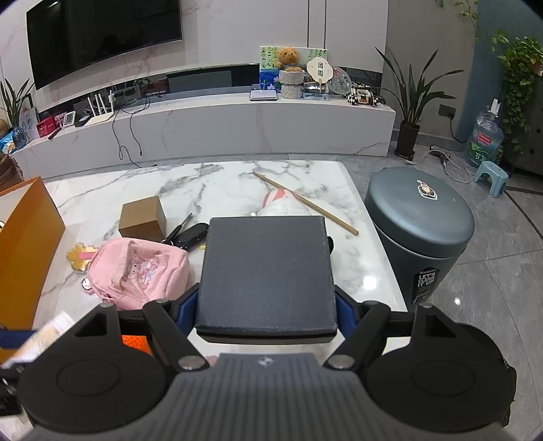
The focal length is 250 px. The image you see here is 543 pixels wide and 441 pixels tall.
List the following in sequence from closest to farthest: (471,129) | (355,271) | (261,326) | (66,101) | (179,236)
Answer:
(261,326) → (355,271) → (179,236) → (66,101) → (471,129)

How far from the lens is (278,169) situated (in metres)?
0.479

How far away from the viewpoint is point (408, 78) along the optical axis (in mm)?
1233

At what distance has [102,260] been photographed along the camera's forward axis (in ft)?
0.837

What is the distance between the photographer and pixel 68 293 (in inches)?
10.46

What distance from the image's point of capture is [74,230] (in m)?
0.359

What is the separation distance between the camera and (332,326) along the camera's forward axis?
0.339 feet

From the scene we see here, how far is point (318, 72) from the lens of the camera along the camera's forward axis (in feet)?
3.987

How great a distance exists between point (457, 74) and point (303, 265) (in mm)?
2050

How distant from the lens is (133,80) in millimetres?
1260

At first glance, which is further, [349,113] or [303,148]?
[303,148]

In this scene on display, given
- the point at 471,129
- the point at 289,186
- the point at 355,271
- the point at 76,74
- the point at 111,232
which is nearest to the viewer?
the point at 355,271

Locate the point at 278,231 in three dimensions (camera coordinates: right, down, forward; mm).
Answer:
(6, 2, 134)

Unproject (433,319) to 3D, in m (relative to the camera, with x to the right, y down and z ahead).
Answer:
(0.061, 0.033, 0.074)

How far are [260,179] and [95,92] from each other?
5.347ft

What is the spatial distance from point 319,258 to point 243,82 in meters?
1.559

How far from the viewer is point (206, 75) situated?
4.347ft

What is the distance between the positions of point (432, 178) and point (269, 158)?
99.6cm

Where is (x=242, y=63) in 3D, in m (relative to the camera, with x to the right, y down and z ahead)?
(-0.142, -0.965, 1.260)

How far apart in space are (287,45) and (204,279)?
1518mm

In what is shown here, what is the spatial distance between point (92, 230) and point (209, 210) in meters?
0.211

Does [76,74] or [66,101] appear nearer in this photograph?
[76,74]

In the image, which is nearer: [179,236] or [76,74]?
[179,236]
